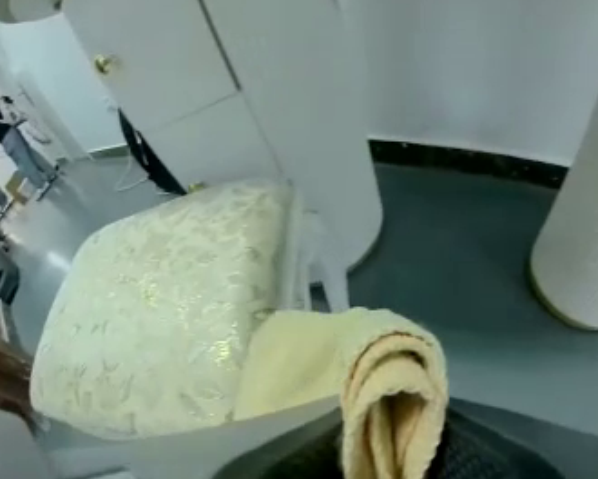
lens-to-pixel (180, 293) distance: 225 mm
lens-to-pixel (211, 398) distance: 170 mm
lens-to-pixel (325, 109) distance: 417 mm
